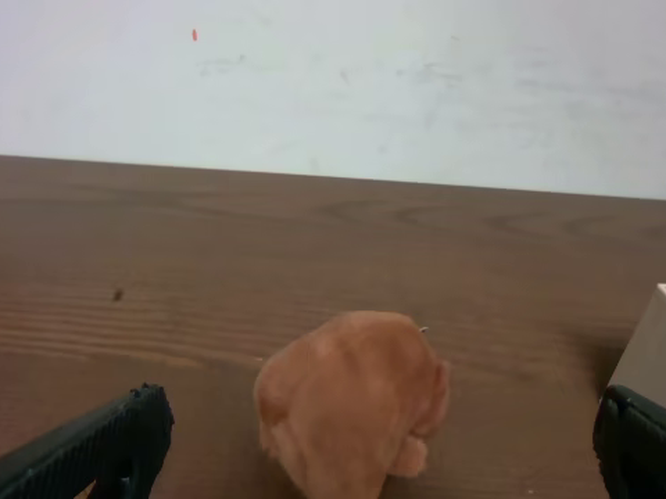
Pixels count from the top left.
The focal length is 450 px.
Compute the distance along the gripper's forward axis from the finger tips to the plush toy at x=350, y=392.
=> Something like 3.6 inches.
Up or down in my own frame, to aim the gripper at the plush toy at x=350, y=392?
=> Go down.
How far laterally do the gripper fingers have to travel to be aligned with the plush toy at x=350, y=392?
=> That's 0.4 inches to the left.
